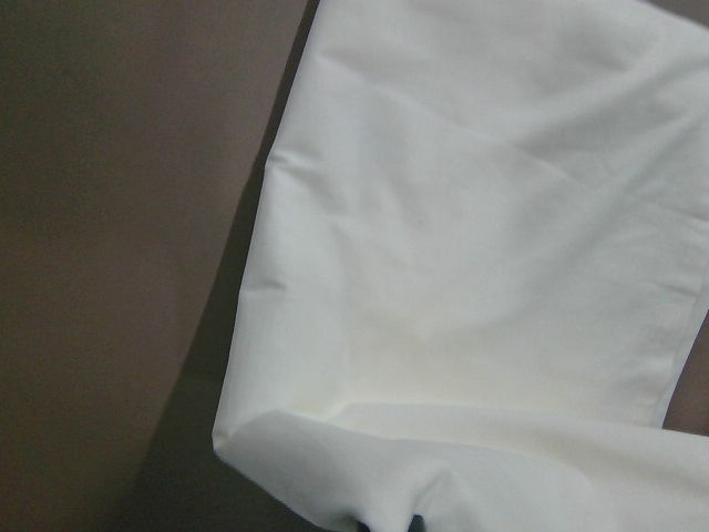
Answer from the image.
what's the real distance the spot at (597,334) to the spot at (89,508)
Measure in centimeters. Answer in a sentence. Measured point to point, the spot at (597,334) and the spot at (89,508) are 32.3 cm apart.
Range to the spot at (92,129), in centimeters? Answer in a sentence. The range from the camera to the spot at (92,129) is 26.2 cm.
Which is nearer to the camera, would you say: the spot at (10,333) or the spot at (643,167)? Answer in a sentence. Of the spot at (10,333) and the spot at (643,167), the one in front from the camera's view is the spot at (10,333).
